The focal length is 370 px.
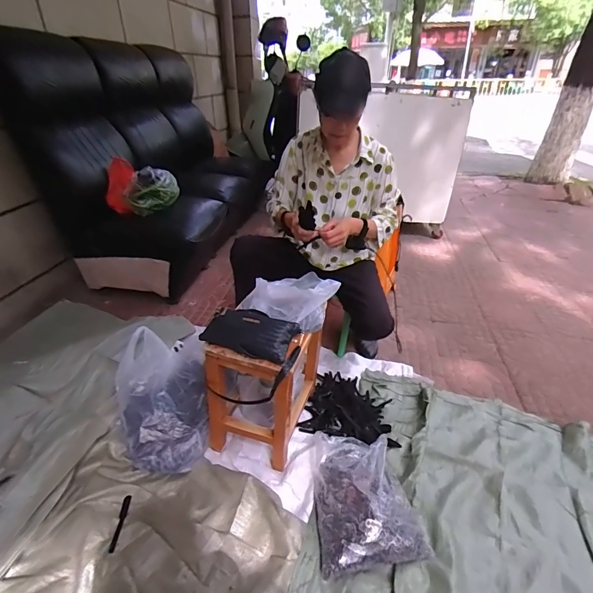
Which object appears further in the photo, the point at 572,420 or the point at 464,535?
the point at 572,420

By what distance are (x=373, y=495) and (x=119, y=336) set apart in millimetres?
855

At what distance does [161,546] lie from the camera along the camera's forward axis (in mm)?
784

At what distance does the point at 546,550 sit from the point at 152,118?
245.1cm

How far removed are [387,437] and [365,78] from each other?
1009 millimetres

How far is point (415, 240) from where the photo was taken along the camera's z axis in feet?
7.66

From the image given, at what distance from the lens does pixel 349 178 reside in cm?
123.0

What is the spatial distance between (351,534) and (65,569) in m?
0.60

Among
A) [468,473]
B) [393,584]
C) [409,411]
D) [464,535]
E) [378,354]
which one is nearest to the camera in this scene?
[393,584]

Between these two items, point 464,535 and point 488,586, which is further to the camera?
point 464,535

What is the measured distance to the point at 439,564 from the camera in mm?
802

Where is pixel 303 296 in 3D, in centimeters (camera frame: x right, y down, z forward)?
(1.7, 0.1, 91.7)

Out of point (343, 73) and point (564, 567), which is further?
point (343, 73)

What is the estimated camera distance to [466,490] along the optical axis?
0.95 m

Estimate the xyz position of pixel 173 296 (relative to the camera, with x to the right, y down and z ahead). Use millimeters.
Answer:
(-537, -1, 1605)

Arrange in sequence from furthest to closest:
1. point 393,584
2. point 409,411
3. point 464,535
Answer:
point 409,411 > point 464,535 > point 393,584

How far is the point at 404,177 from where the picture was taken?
2107 millimetres

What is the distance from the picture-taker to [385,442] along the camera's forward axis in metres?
1.02

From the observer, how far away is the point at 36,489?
0.83m

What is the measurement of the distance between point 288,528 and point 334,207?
0.95m

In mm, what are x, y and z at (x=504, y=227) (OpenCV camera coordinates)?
(1376, -454, 2432)

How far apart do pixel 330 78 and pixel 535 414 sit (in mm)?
1185

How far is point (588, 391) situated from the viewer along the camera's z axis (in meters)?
1.26
